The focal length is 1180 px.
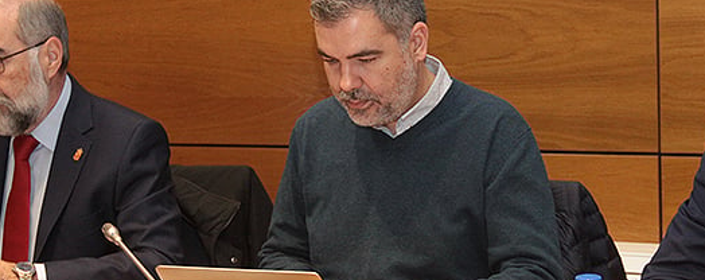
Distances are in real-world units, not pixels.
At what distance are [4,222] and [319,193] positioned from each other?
924 millimetres

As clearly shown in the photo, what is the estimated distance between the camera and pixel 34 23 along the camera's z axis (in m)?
3.21

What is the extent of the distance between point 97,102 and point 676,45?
1.69 metres

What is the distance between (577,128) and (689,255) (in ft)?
4.30

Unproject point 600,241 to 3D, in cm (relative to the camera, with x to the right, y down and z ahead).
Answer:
(59, 24, 280)

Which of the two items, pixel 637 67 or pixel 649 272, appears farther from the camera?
pixel 637 67

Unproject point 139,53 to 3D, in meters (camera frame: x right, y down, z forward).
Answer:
(-0.77, -0.32, 4.37)

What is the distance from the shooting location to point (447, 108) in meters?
2.70

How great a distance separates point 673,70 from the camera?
139 inches

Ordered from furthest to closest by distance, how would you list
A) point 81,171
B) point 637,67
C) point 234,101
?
point 234,101 → point 637,67 → point 81,171

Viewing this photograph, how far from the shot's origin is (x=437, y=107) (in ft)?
8.87

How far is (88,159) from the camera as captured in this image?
3061 millimetres

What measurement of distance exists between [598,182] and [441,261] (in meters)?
1.25

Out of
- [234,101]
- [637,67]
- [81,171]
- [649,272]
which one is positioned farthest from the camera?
[234,101]

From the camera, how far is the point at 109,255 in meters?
2.85

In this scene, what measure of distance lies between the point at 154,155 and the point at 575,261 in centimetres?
111

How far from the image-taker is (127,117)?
10.2 feet

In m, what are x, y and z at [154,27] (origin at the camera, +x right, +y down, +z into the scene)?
(-0.71, -0.40, 4.33)

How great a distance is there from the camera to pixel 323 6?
2.56 m

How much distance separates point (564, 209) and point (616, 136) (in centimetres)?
100

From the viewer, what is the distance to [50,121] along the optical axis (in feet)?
10.5

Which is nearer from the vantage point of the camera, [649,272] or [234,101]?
[649,272]

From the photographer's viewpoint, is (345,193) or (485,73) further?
(485,73)
